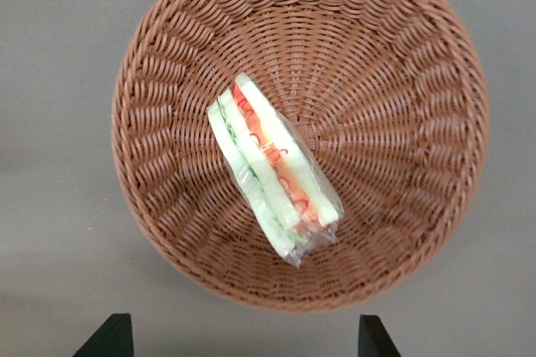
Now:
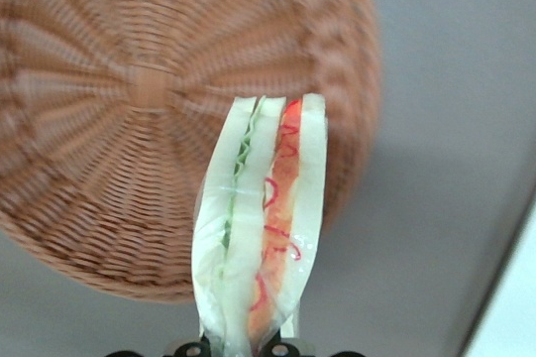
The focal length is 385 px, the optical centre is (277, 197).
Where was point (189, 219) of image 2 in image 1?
[344, 233]
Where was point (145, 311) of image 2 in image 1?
[319, 325]
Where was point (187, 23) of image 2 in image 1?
[311, 84]
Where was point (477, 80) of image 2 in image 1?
[535, 53]
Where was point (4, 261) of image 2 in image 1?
[192, 323]
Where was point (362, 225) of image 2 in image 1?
[479, 192]
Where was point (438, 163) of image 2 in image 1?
[524, 123]
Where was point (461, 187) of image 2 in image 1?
out of view
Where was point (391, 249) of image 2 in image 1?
[508, 203]
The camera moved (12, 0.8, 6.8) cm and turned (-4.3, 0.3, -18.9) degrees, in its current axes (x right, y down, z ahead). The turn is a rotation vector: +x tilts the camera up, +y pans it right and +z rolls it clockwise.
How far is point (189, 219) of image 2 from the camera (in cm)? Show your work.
Same point in image 1: (344, 233)
Lens distortion: small
Corrected for the turn = (344, 233) rotated by (4.3, -0.3, 18.9) degrees = (331, 224)
Shift in x = 331 − 189 = 142 px
Pixels from centre = 331 − 277 = 54 px
Depth = (focal length × move right − pixels from centre × move ahead) ÷ shift = (385 × 12 − 54 × 6.8) ÷ 142 = (4620 − 367.2) ÷ 142 = 4252.8 ÷ 142 = 29.9 cm
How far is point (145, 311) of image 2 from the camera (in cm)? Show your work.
Same point in image 1: (319, 325)
Lens distortion: small
Corrected for the turn = (319, 325) rotated by (4.3, -0.3, 18.9) degrees = (278, 300)
Shift in x = 278 − 145 = 133 px
Pixels from centre = 278 − 277 = 1 px
Depth = (focal length × move right − pixels from centre × move ahead) ÷ shift = (385 × 12 − 1 × 6.8) ÷ 133 = (4620 − 6.8) ÷ 133 = 4613.2 ÷ 133 = 34.7 cm
